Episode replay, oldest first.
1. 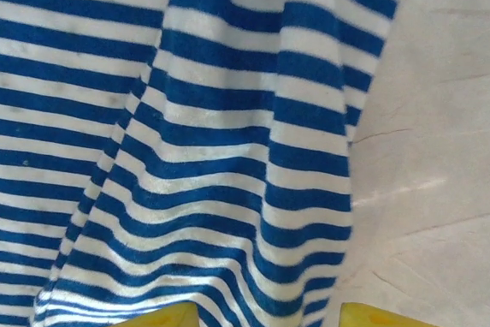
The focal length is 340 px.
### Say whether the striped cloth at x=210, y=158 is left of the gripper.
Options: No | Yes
Yes

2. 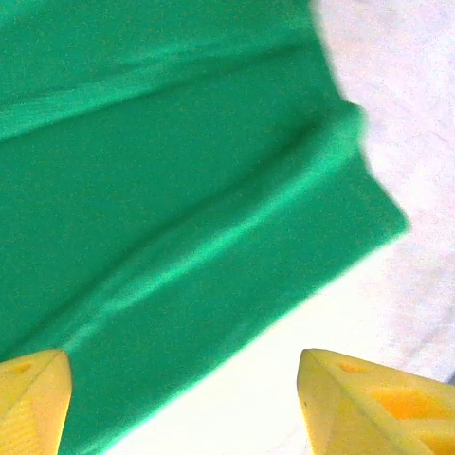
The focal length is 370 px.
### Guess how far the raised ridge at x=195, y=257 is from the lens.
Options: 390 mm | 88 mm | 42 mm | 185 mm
185 mm

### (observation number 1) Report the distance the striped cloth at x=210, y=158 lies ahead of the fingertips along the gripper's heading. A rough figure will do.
19 mm

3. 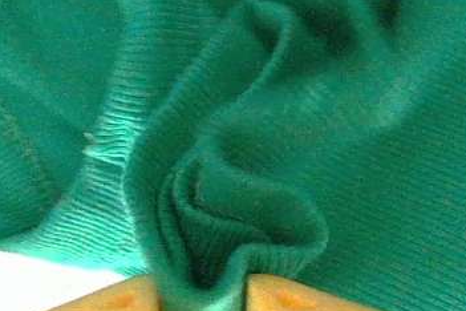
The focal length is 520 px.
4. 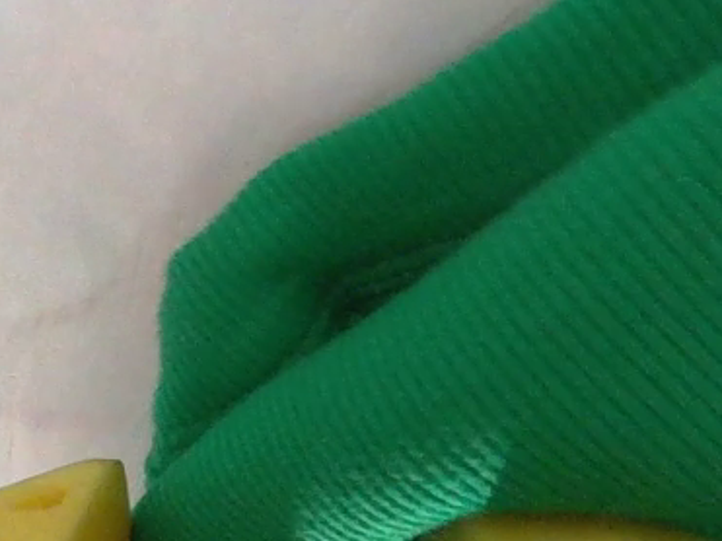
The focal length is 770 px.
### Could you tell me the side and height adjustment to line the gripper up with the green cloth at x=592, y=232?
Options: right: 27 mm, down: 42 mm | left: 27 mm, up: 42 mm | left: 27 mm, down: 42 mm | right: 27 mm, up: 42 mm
right: 27 mm, up: 42 mm

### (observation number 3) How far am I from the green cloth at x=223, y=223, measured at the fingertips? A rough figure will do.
14 mm

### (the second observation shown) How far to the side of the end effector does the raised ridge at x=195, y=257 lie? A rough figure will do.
right: 7 mm

